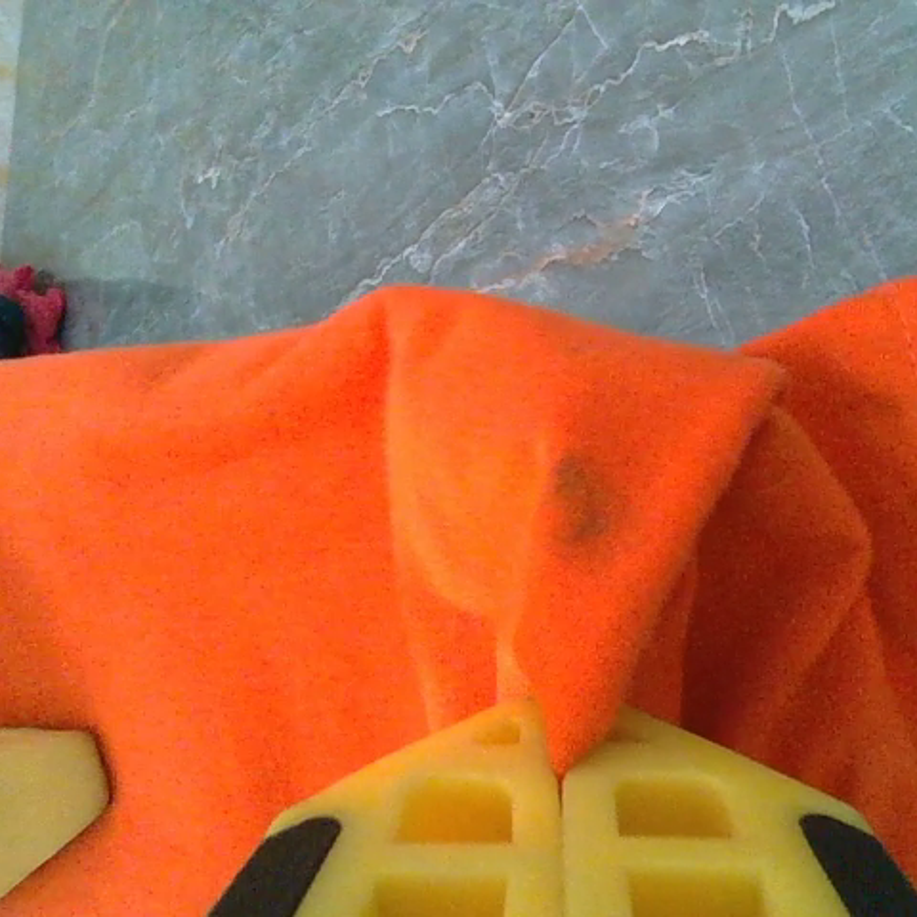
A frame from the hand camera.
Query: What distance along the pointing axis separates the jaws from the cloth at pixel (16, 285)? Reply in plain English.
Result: For the fingertips to be even with the cloth at pixel (16, 285), the arm must advance 330 millimeters.
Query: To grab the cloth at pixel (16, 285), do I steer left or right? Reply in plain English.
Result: Relative to the gripper, the cloth at pixel (16, 285) is on the left.
